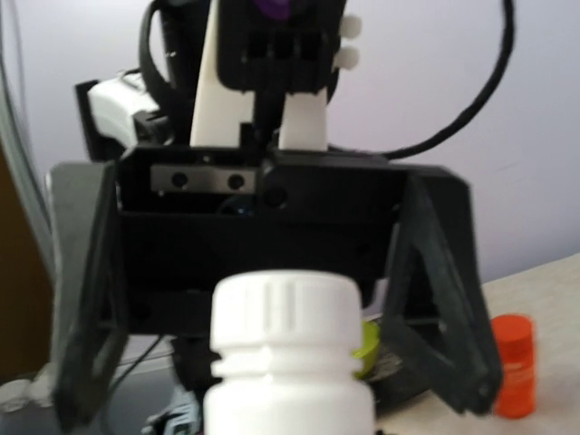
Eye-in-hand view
Operator: what is distance of pixel column 203, row 264 to the camera
Robot: 0.161 m
Operator: What's the depth of pixel column 517, row 53 in this frame?
Robot: 0.707 m
Operator: Give the 3D distance separating pixel column 77, row 92 and pixel column 552, row 136.
Robot: 0.756 m
Operator: how far apart pixel column 385, row 25 and pixel column 517, row 53
Robot: 0.238 m
Operator: Less than 0.41 m between the lens and pixel column 385, row 25?
Robot: no
Operator: Distance of pixel column 77, row 92 from the lens?
Robot: 0.444 m
